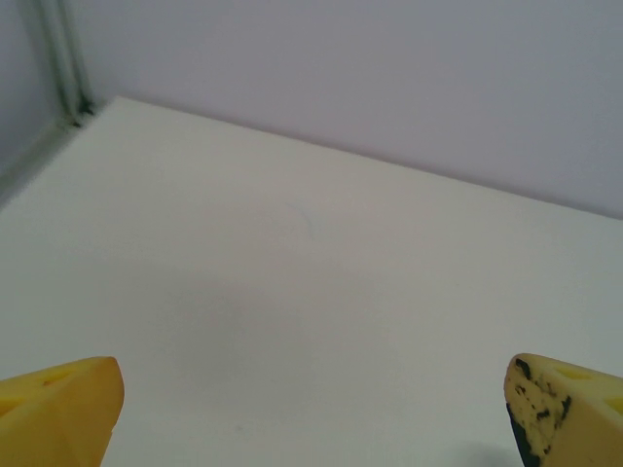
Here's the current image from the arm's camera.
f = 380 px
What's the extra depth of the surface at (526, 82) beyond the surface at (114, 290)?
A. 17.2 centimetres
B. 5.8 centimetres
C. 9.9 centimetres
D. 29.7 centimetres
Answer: C.
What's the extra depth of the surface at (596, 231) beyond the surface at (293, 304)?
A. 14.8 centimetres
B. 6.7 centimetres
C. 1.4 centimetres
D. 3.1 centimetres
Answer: A.
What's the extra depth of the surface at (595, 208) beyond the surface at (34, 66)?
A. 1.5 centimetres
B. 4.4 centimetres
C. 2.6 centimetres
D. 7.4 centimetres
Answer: D.
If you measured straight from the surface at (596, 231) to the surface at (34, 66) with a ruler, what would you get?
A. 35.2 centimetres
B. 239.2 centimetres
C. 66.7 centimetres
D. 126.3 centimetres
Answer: C.
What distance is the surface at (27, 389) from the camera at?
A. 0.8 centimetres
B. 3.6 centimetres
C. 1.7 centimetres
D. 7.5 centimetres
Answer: D.
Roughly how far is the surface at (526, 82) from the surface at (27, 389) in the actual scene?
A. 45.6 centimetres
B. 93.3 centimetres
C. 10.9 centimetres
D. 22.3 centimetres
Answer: A.
